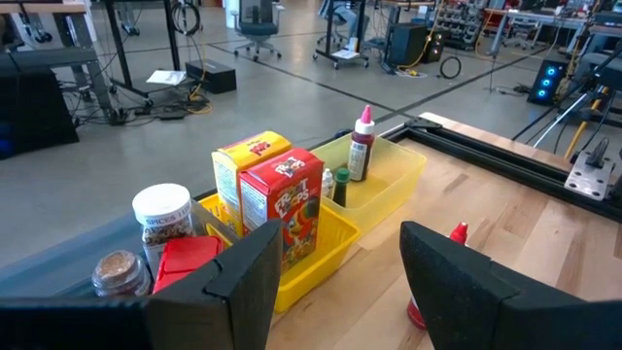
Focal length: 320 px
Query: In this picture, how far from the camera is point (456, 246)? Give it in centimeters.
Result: 8 centimeters.
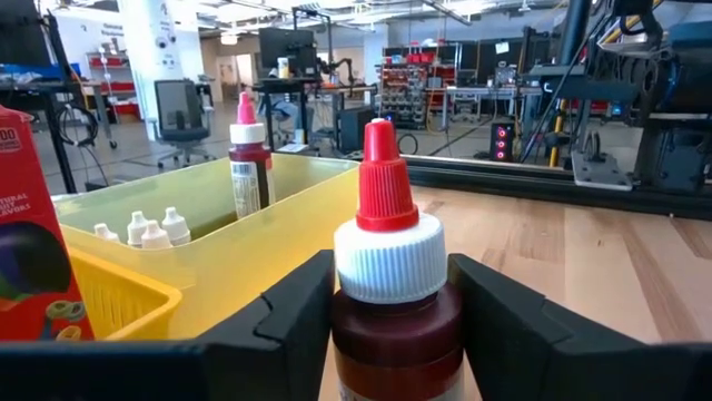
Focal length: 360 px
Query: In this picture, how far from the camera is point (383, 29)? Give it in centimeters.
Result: 506 centimeters.
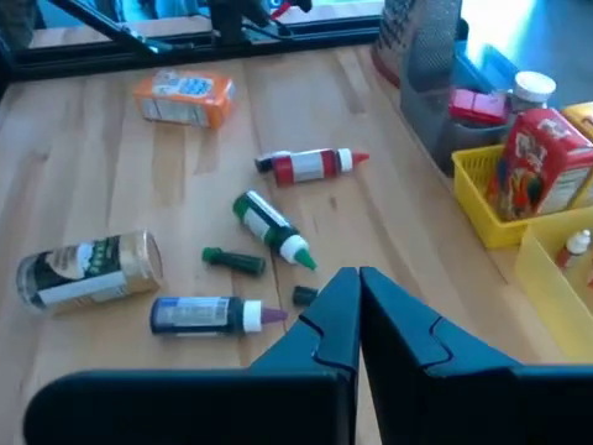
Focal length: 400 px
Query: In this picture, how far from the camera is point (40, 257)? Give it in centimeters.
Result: 38 centimeters.
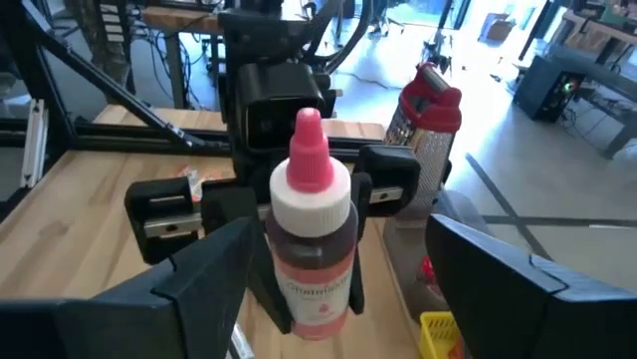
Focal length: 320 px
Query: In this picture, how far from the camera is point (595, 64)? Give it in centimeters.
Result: 282 centimeters.
